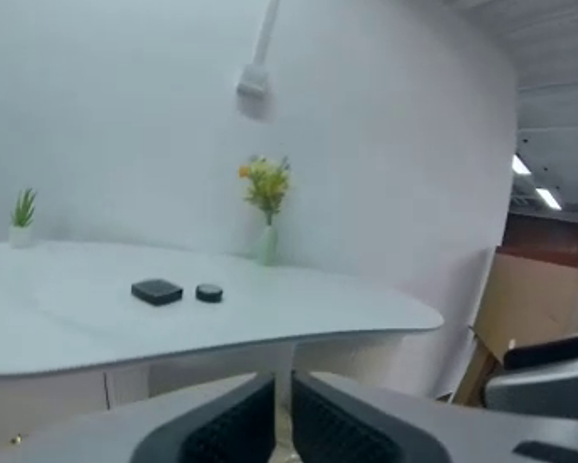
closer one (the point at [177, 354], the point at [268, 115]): the point at [177, 354]
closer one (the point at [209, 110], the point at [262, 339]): the point at [262, 339]
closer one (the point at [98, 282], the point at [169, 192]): the point at [98, 282]
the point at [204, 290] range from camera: 44.5 cm
